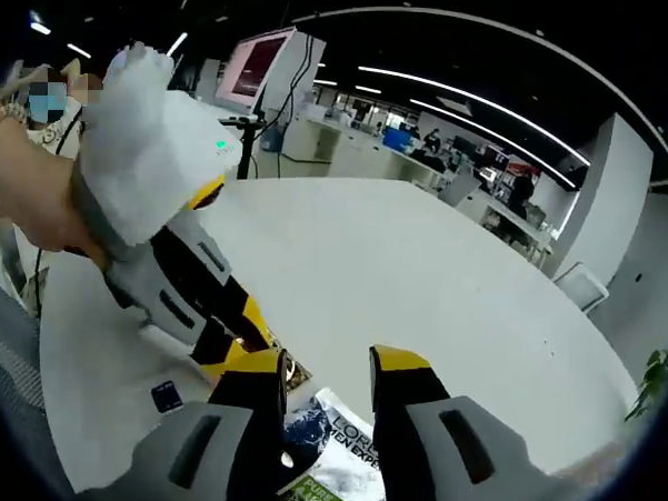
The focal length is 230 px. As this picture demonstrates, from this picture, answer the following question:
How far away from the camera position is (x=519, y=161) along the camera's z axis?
3.74 metres

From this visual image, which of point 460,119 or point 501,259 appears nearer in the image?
point 501,259

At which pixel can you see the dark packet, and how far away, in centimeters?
(331, 446), 12.6 centimeters

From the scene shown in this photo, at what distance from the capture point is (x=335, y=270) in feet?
1.02

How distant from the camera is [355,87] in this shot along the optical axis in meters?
4.54

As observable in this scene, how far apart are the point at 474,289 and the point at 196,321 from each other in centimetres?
43.7

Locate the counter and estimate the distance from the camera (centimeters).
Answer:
(420, 279), 35.8 centimeters

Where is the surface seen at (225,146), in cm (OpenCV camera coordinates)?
(-4.8, -4.6, 8.9)

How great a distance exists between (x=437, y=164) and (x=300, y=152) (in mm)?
2173

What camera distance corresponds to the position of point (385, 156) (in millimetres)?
2358

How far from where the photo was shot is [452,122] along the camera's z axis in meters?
4.43

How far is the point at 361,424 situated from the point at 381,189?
69.5 cm

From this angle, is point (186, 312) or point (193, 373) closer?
point (186, 312)

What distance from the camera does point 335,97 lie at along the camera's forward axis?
15.246 ft

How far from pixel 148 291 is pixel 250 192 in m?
0.37

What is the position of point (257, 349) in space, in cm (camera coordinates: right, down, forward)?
(-6.2, 8.1, 17.3)

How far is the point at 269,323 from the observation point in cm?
21.1

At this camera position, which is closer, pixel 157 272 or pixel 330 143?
pixel 157 272

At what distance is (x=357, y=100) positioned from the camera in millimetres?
4594
